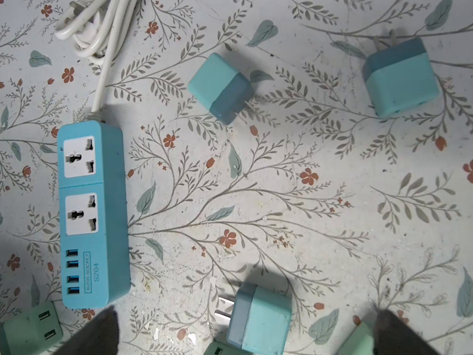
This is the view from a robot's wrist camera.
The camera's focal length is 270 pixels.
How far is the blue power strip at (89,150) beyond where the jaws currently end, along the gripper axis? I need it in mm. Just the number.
170

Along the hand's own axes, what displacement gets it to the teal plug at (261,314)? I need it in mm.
right 14, down 100, forward 78

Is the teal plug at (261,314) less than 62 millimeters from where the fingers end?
no

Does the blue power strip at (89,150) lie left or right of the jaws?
left

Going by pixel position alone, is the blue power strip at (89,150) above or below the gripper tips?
above

